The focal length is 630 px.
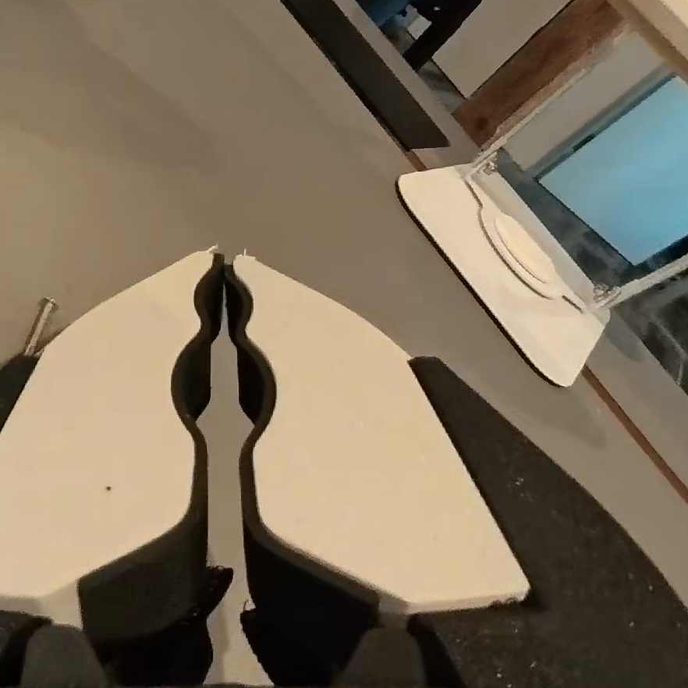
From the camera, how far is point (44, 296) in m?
0.175

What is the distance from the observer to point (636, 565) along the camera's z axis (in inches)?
2.92

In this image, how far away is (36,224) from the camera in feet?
0.612

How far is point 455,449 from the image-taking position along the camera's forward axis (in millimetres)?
85

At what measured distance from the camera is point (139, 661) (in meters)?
0.144

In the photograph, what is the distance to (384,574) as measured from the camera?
0.068 meters

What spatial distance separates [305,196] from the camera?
1.070 ft
